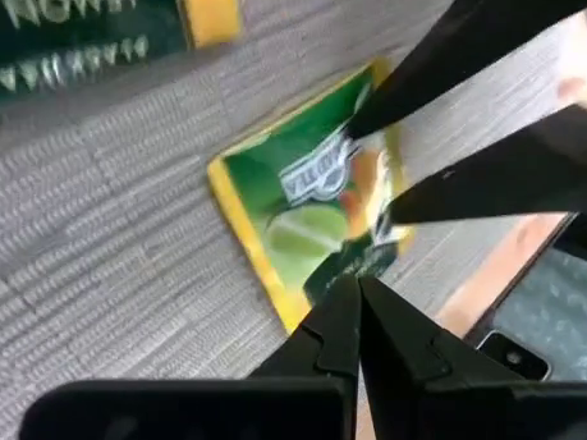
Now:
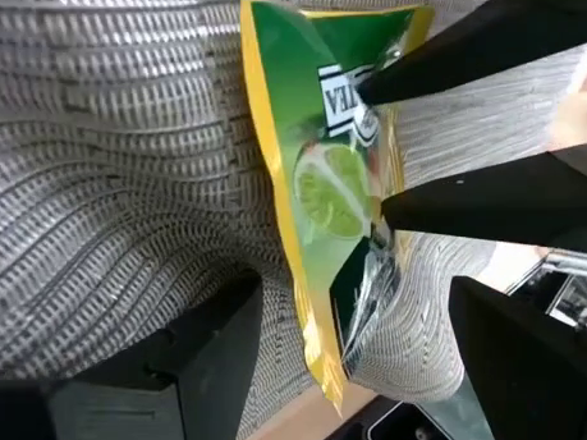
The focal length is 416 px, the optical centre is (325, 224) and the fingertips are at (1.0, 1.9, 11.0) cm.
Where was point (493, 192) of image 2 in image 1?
[481, 174]
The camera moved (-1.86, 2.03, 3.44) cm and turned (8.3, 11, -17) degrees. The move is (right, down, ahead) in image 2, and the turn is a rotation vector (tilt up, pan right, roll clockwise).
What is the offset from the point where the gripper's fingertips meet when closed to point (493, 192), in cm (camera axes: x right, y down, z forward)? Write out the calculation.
Same point in image 1: (481, 174)
Lens distortion: small
With the camera's turn undone = (481, 174) rotated by (-8.3, -11, 17) degrees = (395, 269)
Shift in x = 395 - 493 = -98 px
Pixels from centre = 395 - 325 = 70 px
Depth = (focal length × move right - pixels from centre × move ahead) / shift = (416 × (-1.86) - 70 × 3.44) / (-98) = (-773.76 - 240.8) / (-98) = -1014.56 / (-98) = 10.4 cm
Right of the camera = (x - centre x) × depth / focal length = (493 - 325) × 10.4 / 416 = 4.2 cm
Down from the camera = (y - centre y) × depth / focal length = (192 - 224) × 10.4 / 416 = -0.8 cm
Offset = (right, down, depth) - fingertips = (4.2, -0.8, 10.4) - (1.0, 1.9, 11.0) = (3.2, -2.7, -0.6) cm
If I closed now, would that point be between the fingertips? no
